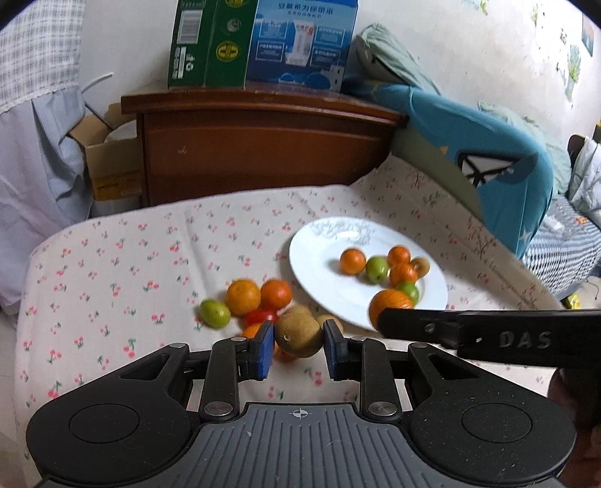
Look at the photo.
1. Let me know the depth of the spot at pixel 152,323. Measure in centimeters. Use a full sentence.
The z-distance from the camera to the spot at pixel 152,323 is 23.4 centimeters.
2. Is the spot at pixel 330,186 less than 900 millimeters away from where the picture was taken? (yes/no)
Yes
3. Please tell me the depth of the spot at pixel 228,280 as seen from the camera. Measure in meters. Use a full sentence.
The camera sees the spot at pixel 228,280 at a depth of 0.295 meters.
